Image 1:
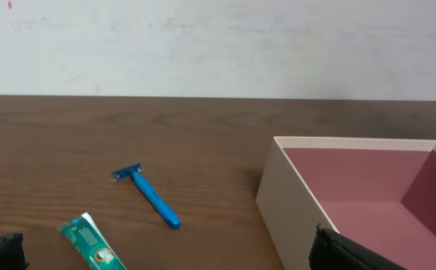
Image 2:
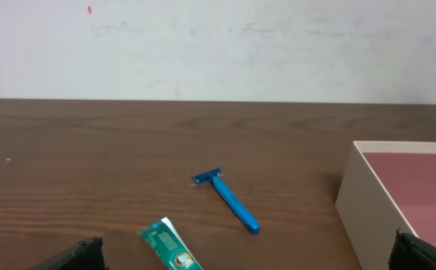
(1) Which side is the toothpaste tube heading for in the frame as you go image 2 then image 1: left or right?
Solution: left
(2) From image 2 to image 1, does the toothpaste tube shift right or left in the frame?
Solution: left
